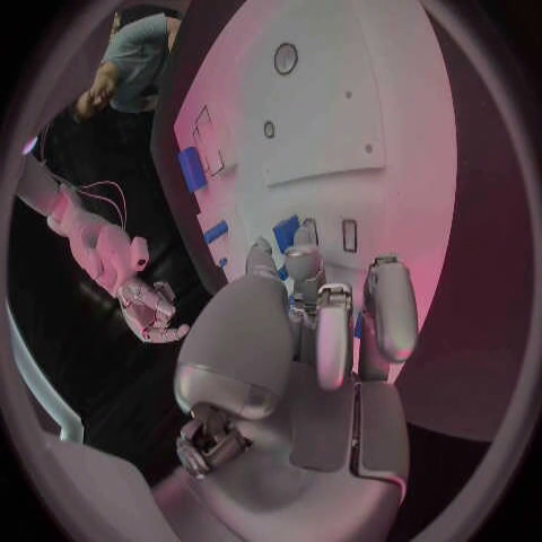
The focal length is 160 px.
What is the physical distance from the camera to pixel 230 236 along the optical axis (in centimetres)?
24.8

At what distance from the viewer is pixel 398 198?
0.265 feet

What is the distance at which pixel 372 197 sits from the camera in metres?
0.093

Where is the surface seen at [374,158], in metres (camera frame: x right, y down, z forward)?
(0.065, -0.059, 0.076)

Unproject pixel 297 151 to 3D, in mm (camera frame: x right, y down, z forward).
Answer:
(19, -77, 109)

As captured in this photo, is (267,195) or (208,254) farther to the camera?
(208,254)

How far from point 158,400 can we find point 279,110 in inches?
41.76

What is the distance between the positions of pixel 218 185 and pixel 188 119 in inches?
4.41

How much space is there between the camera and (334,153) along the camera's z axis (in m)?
0.091

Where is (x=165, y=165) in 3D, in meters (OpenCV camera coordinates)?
(-0.299, -0.234, 0.320)

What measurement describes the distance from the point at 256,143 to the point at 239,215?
3.56 inches

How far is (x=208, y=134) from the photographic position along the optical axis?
0.485 ft

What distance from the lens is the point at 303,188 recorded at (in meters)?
0.128

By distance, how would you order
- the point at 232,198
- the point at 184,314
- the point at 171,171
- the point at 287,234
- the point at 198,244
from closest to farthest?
the point at 287,234, the point at 232,198, the point at 171,171, the point at 198,244, the point at 184,314

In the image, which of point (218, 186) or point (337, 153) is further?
point (218, 186)

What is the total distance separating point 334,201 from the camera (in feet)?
0.372

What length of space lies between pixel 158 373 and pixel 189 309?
43.6cm

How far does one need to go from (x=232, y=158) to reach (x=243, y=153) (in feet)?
0.055

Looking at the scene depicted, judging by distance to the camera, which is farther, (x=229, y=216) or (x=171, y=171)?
(x=171, y=171)

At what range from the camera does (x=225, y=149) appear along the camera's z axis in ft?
0.487

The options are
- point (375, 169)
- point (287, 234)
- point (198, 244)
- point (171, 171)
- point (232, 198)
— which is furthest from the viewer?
point (198, 244)

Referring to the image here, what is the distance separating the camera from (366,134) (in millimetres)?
72

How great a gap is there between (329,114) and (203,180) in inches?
8.22
